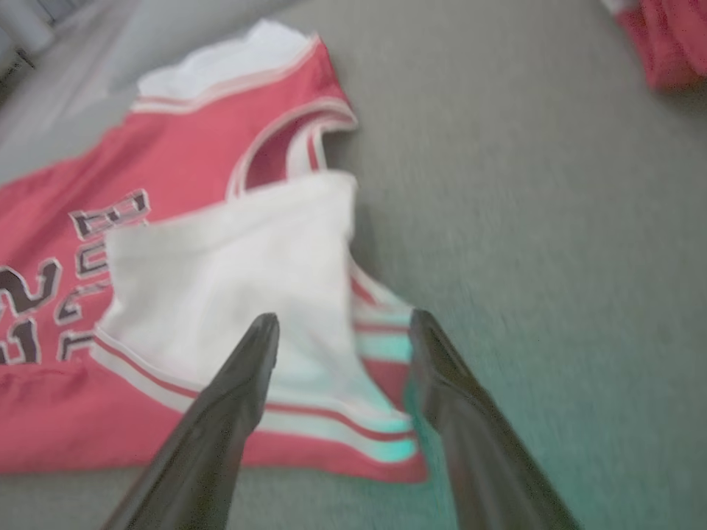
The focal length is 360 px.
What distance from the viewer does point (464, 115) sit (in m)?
0.185

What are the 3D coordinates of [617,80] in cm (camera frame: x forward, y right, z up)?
(17.0, 11.9, 8.3)

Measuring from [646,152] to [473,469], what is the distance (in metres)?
0.151

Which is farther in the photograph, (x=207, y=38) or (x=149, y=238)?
(x=207, y=38)

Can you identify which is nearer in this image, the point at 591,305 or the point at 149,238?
the point at 591,305

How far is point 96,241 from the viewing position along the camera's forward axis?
230 millimetres

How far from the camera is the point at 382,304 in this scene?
136 mm

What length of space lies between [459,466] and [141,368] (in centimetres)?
14.5

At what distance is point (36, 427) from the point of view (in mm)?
174

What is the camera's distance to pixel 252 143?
197 mm

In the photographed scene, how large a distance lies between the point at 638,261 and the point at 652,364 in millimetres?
37

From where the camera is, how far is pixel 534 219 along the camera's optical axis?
150 mm

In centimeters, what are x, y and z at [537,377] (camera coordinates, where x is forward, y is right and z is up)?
(12.6, 6.5, -3.9)

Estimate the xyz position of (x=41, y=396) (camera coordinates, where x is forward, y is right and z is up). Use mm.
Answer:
(180, -169, -71)

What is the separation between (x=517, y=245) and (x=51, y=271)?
28.1cm

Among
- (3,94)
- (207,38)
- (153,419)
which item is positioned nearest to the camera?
(153,419)

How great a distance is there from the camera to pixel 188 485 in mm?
58

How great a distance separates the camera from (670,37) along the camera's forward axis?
146 millimetres

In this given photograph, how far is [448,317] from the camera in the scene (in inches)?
5.63

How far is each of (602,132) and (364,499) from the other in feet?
0.585

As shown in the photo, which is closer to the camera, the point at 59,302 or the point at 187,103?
the point at 59,302

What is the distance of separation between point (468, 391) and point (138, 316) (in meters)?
0.157

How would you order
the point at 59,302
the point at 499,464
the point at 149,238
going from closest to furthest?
the point at 499,464 < the point at 149,238 < the point at 59,302
